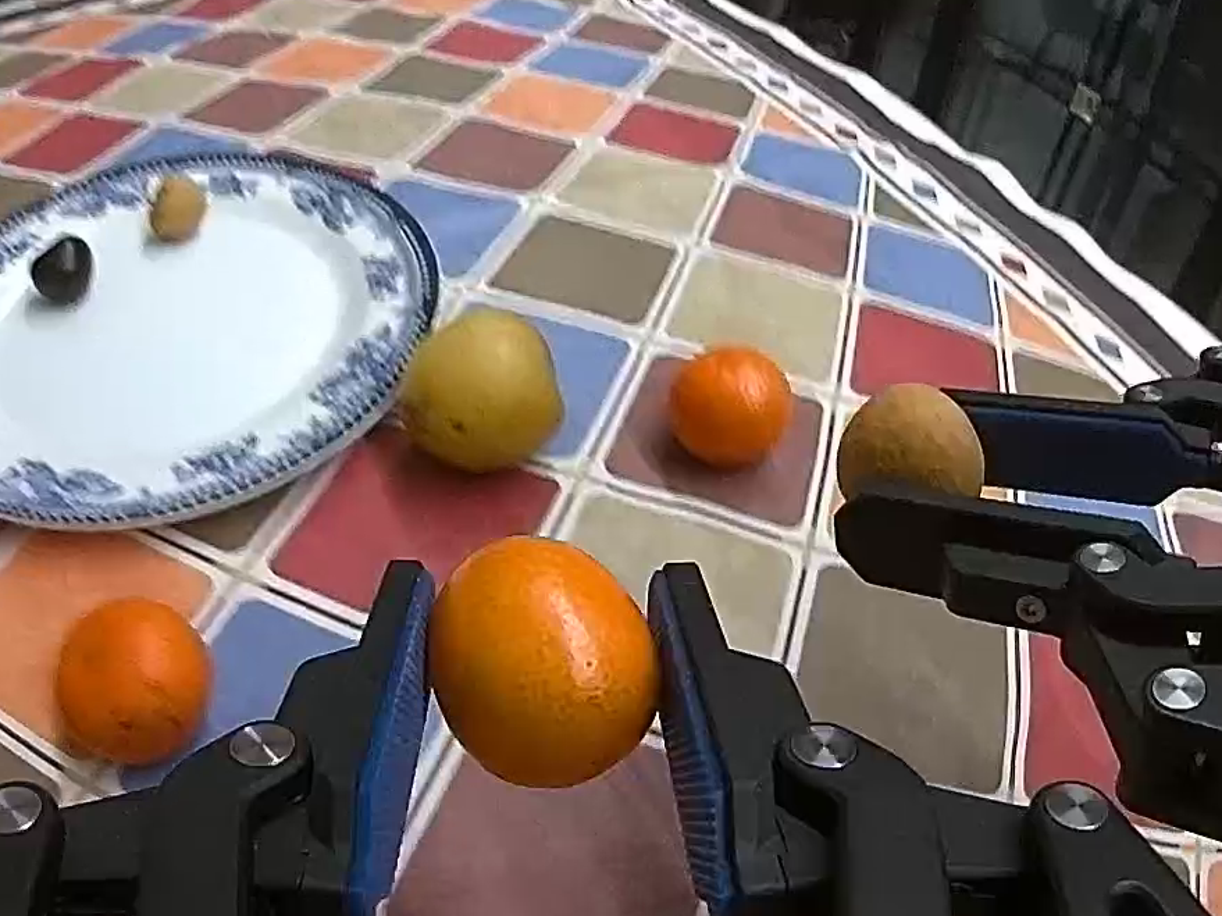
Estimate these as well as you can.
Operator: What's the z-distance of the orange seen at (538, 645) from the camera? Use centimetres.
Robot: 9.8 centimeters
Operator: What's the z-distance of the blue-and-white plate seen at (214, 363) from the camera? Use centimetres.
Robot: 29.1 centimeters
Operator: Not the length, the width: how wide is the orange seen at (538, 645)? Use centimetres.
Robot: 2.8 centimeters
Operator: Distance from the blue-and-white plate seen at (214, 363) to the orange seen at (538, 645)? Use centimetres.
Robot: 22.8 centimeters
